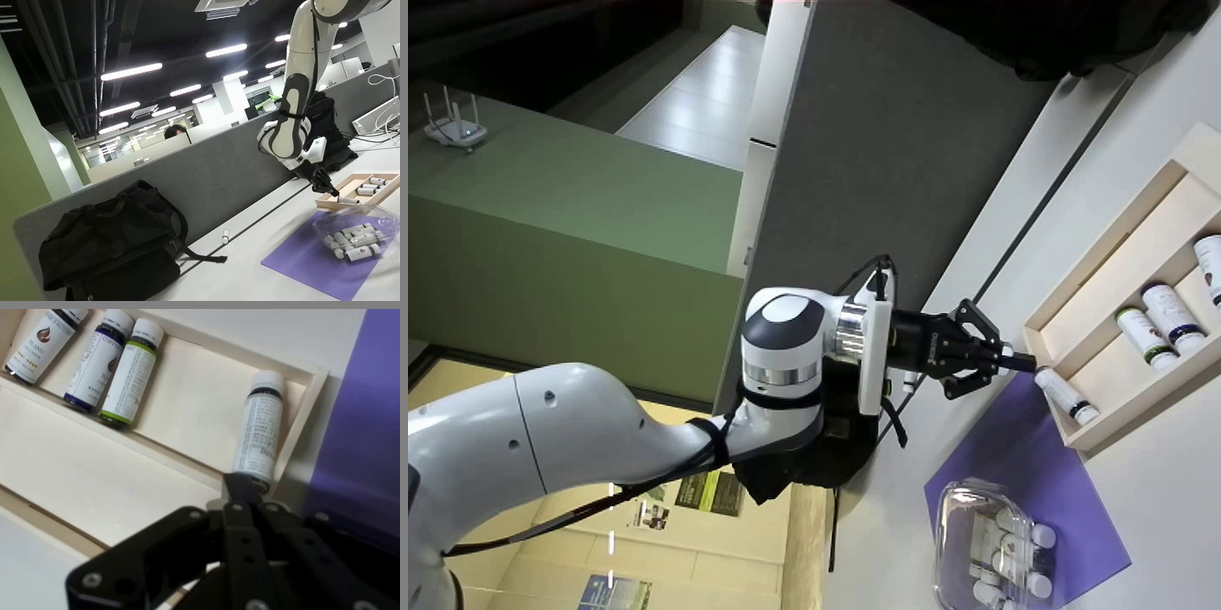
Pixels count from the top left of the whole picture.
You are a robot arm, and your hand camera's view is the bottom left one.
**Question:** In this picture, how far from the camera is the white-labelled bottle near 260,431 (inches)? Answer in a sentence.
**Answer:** The depth of the white-labelled bottle near 260,431 is 7.2 inches.

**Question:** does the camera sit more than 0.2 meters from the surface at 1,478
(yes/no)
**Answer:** Yes

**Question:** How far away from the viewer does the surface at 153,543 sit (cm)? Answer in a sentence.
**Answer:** Measured from the camera, the surface at 153,543 is 10.1 centimeters away.

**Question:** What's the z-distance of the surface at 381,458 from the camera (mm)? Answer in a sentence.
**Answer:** The z-distance from the camera to the surface at 381,458 is 205 millimeters.

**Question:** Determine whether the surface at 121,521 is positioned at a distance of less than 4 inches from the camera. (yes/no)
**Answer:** No

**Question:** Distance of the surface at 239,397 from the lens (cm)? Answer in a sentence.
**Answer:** Measured from the camera, the surface at 239,397 is 22.1 centimeters away.

